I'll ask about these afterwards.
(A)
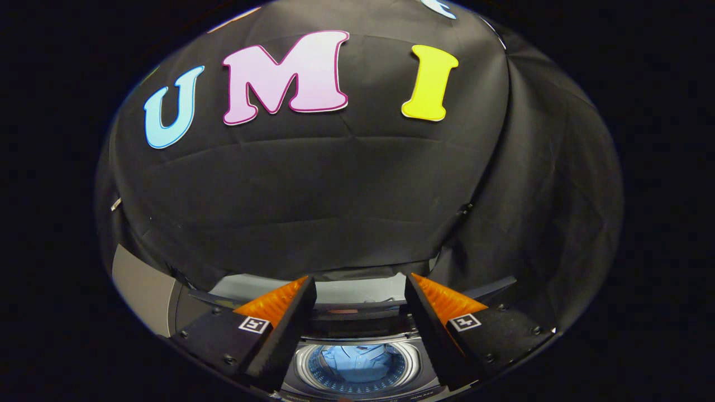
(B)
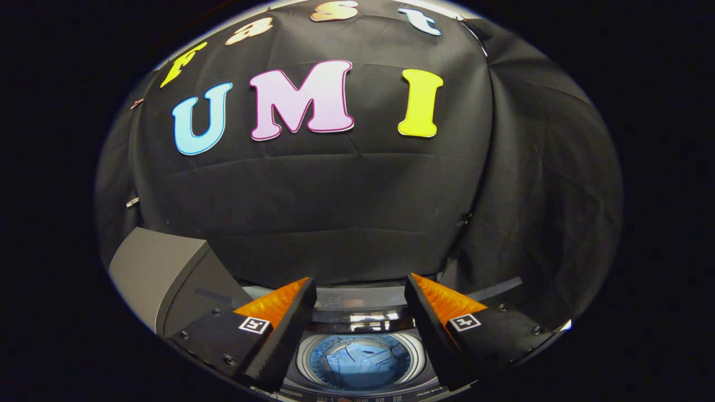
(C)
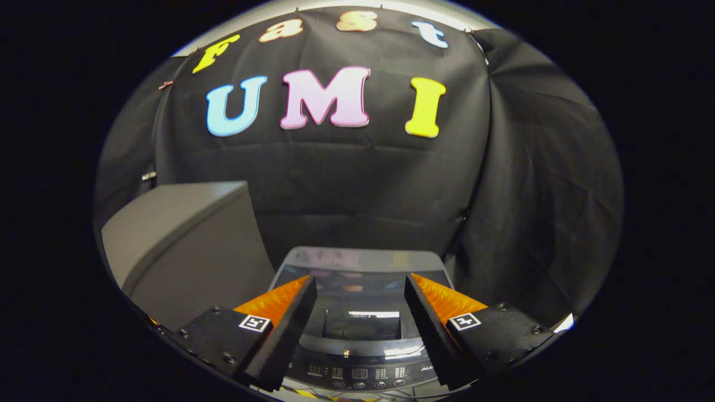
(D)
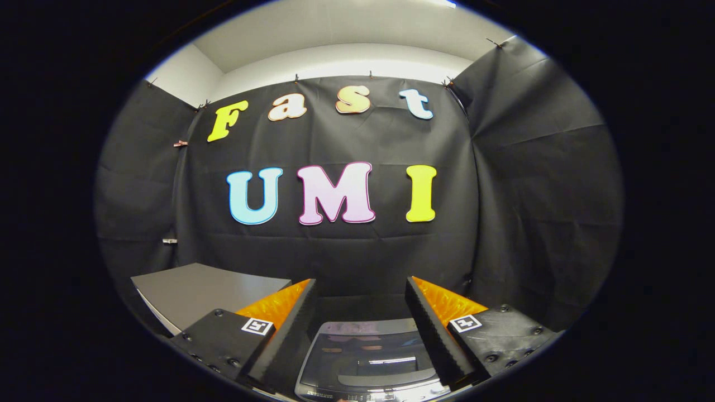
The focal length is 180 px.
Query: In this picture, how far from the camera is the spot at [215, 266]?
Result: Approximately 30.2 inches.
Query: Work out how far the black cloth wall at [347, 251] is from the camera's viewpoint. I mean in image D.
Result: Approximately 32.3 inches.
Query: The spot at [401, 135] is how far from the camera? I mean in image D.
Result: Approximately 33.8 inches.
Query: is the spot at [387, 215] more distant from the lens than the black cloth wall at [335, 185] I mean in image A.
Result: Yes.
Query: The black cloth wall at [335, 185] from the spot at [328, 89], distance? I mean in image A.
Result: Approximately 12.8 inches.
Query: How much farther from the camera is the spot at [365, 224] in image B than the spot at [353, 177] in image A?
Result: 7.2 inches.
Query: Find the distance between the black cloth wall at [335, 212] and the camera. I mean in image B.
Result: Approximately 27.2 inches.
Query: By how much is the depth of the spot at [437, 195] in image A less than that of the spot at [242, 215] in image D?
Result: 5.6 inches.
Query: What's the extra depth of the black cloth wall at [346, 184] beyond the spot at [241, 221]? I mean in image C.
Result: Approximately 18.6 inches.
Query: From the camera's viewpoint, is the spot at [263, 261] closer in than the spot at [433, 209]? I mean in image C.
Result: Yes.
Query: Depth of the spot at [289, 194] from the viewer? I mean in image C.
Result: Approximately 29.7 inches.
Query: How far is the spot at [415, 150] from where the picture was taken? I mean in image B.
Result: Approximately 23.4 inches.
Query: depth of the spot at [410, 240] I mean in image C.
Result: Approximately 36.5 inches.
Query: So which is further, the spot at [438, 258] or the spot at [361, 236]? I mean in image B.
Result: The spot at [438, 258].
